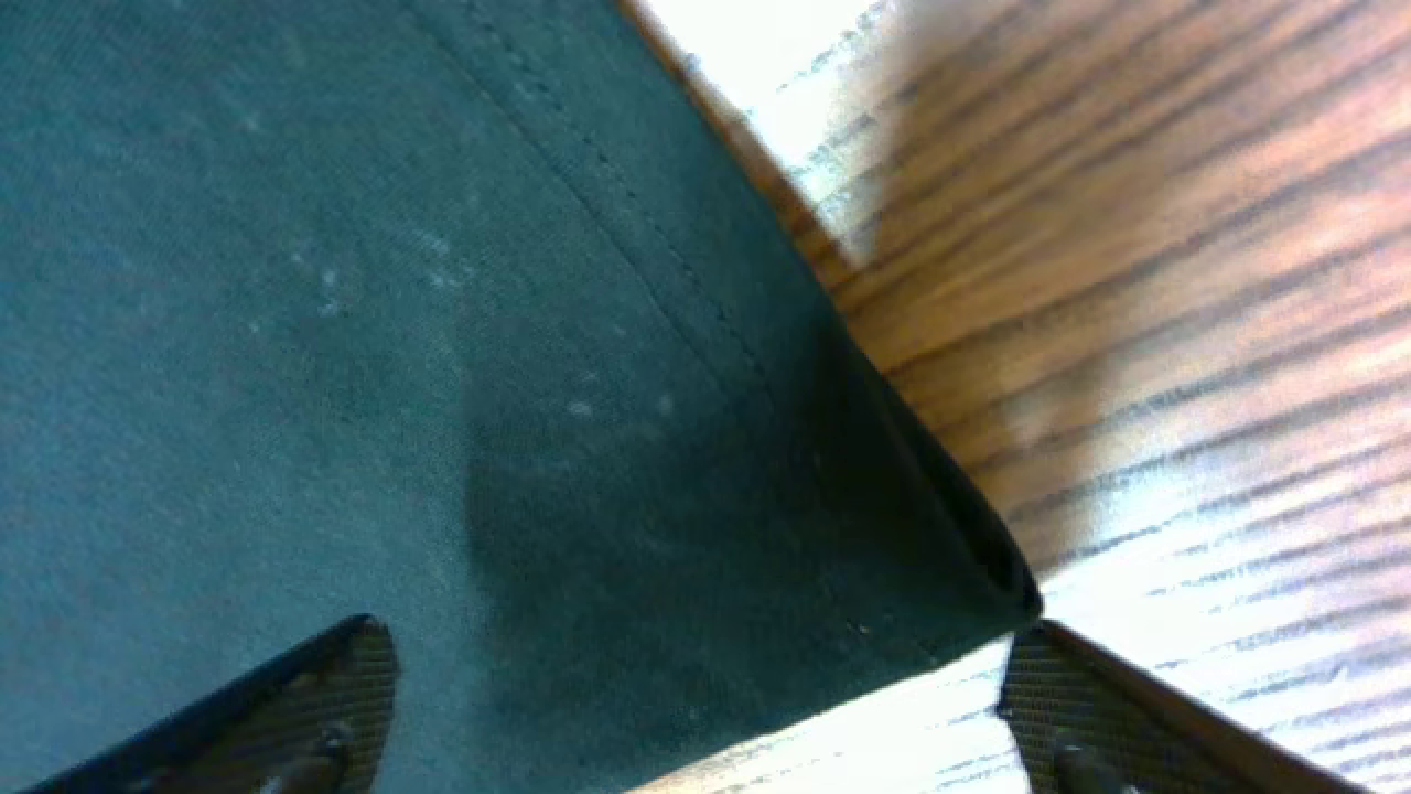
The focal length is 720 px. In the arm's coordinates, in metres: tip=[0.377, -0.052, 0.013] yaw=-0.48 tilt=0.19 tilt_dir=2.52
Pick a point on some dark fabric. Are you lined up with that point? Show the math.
Dark fabric: at (437, 382)
Spot straight below the gripper: (714, 594)
Error right in the picture ≈ -0.041 m
Error up in the picture ≈ 0.031 m
Picture right, in the arm's axes = (cos(yaw), sin(yaw)) = (cos(-0.48), sin(-0.48)) = (0.887, -0.462)
Picture up, in the arm's axes = (-sin(yaw), cos(yaw)) = (0.462, 0.887)
Move = error right × picture right + error up × picture up = -0.041 × (0.887, -0.462) + 0.031 × (0.462, 0.887) = (-0.022, 0.046) m
Goal = tip + move = (0.377, -0.052) + (-0.022, 0.046) = (0.355, -0.006) m
Length of the move = √((-0.022)² + 0.046²) = 0.051 m
Lined up (within 0.02 m)? 0.051 ≥ 0.02, so no
